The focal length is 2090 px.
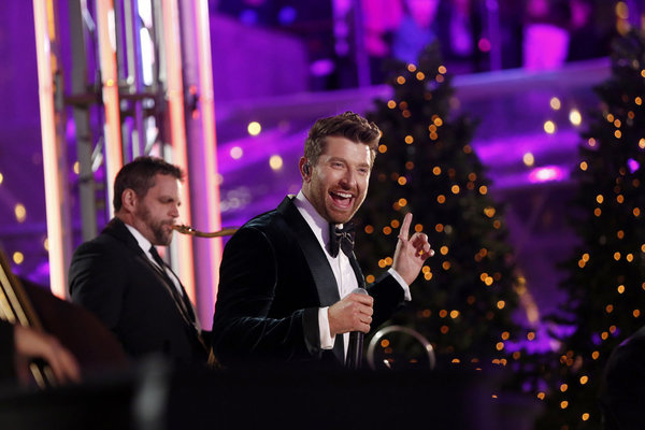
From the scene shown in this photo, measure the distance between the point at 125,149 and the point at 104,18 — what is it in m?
0.58

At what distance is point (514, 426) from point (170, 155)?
246 inches

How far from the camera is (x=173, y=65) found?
8.98 metres

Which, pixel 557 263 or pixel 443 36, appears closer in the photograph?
pixel 557 263

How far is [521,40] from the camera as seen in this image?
66.1 feet

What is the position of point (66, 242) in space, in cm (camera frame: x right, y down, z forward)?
(-101, 11, 824)

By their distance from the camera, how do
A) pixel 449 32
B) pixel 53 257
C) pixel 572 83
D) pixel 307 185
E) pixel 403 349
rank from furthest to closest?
pixel 449 32
pixel 572 83
pixel 403 349
pixel 53 257
pixel 307 185

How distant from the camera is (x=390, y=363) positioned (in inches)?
221

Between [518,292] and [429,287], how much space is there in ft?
2.72

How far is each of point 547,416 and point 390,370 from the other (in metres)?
9.45

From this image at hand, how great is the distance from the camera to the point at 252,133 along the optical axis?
57.2 feet

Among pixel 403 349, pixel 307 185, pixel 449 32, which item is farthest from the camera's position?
pixel 449 32

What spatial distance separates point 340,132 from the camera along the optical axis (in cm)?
523

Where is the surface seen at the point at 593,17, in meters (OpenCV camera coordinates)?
(2.45, -1.78, 18.80)

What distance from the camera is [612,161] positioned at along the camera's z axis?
12.1 metres

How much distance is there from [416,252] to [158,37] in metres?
3.73

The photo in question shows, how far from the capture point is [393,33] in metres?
20.6

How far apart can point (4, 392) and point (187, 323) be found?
4469 mm

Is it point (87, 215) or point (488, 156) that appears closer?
point (87, 215)

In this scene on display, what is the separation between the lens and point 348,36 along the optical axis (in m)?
19.9

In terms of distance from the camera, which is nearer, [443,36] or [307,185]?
[307,185]

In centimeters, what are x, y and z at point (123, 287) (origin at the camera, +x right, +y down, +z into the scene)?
(-60, 22, 631)

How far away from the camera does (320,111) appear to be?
17078 mm
